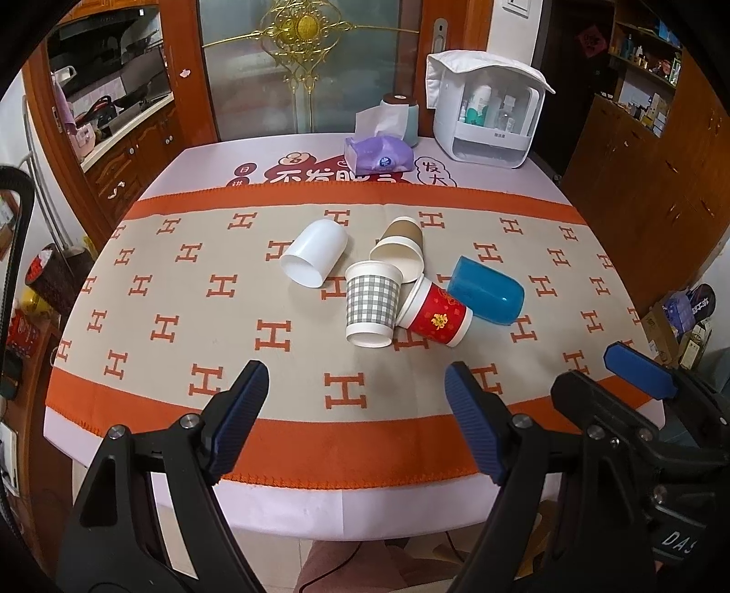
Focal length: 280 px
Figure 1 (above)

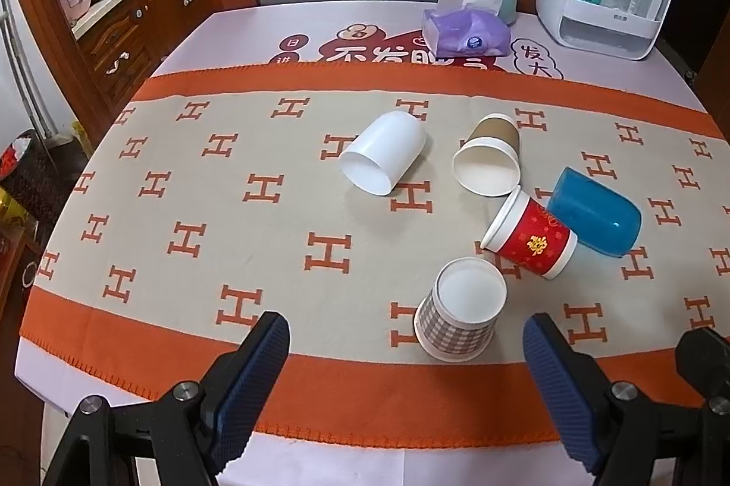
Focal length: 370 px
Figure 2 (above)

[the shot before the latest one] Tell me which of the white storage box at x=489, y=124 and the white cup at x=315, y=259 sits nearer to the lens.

The white cup

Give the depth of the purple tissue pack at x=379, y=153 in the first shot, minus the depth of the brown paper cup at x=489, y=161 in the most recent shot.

0.173 m

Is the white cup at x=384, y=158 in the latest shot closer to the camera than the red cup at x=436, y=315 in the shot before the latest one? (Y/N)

N

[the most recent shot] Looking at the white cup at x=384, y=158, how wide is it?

Around 0.066 m

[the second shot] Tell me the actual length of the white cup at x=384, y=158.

Around 0.106 m

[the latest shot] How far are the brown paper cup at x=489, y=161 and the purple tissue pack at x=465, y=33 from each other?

Around 0.306 m

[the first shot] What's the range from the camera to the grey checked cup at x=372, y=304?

Around 0.318 m

